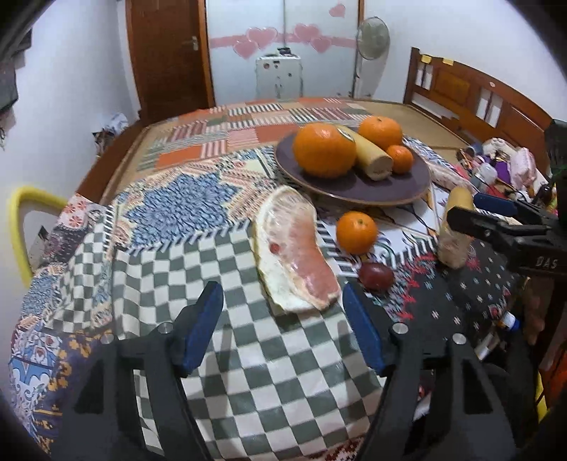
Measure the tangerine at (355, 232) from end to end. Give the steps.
Real size ≈ 3.3 cm
Endpoints: (347, 251), (364, 213)
Apparent size = √((364 − 347)² + (251 − 213)²) = 42 px
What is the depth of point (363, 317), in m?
0.084
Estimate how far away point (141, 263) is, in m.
0.166
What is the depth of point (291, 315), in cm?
13.8
